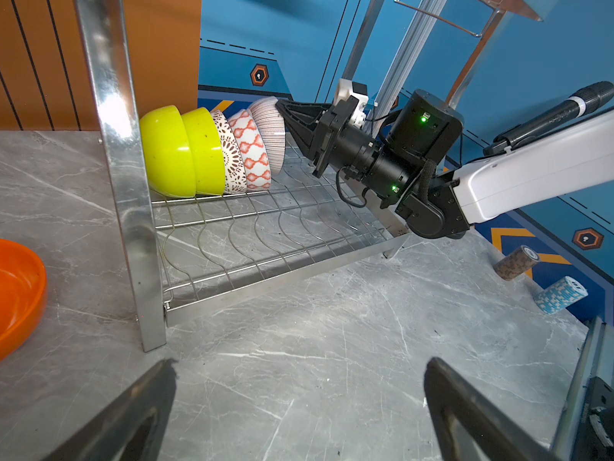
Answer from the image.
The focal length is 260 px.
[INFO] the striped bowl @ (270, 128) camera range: 37 centimeters.
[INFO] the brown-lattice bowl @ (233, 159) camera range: 33 centimeters.
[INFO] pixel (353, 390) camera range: 30 centimeters.
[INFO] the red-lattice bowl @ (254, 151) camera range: 35 centimeters.
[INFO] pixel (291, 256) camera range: 40 centimeters.
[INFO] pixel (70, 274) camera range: 28 centimeters.
